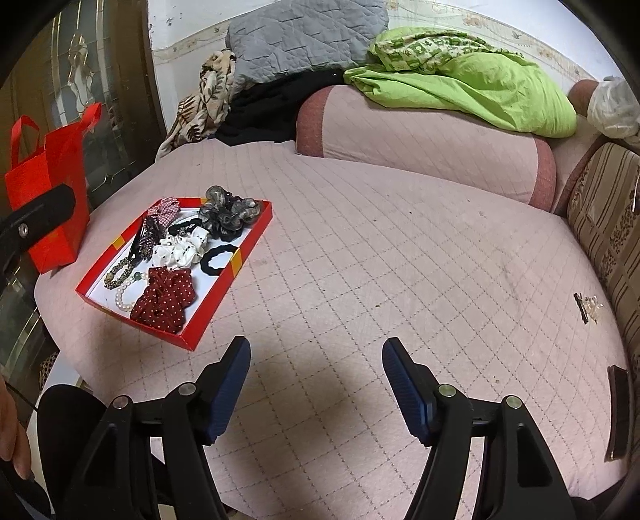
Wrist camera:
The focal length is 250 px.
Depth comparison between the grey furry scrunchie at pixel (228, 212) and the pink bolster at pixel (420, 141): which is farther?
The pink bolster
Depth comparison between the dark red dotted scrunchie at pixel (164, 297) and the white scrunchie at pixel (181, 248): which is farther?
The white scrunchie
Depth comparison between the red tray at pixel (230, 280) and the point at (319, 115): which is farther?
The point at (319, 115)
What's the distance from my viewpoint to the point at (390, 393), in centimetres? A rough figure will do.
20 cm
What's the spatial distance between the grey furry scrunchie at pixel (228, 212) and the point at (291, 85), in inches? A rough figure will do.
22 in
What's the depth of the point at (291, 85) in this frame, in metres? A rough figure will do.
0.60 m
